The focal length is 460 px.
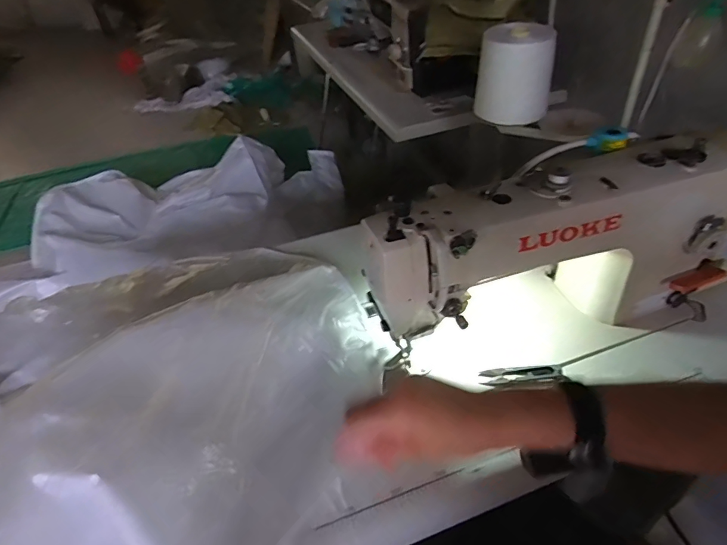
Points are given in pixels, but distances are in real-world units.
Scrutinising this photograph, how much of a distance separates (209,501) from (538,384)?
40.3cm

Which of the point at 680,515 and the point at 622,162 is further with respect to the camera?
the point at 680,515

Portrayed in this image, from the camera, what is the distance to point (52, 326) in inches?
25.79

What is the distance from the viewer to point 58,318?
2.168 ft

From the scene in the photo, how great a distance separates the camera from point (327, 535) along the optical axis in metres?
0.46

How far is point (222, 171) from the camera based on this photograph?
1738mm

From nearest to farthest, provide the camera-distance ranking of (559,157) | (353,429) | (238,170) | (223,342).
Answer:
(353,429) → (223,342) → (559,157) → (238,170)

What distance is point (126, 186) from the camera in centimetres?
188.6

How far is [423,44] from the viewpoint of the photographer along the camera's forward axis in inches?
47.64

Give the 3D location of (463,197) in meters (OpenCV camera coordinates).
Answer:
(0.105, -0.079, 0.479)

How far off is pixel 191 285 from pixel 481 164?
0.80 metres

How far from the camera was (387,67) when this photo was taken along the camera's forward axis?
1.55 metres

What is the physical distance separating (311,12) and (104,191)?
4.973 ft

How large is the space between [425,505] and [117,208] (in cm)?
176.4

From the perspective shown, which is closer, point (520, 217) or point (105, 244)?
point (520, 217)

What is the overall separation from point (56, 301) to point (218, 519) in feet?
1.58

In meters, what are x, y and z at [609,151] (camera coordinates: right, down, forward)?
(0.325, -0.160, 0.600)

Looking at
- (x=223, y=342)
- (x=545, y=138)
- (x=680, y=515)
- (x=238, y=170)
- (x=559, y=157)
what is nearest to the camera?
(x=223, y=342)

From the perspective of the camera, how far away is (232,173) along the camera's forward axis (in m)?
1.75

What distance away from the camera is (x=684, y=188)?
21.18 inches

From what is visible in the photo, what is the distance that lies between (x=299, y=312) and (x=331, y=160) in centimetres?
148.2

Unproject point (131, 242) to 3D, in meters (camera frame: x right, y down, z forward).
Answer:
(-0.805, -0.104, 1.641)

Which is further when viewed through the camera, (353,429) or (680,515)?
(680,515)
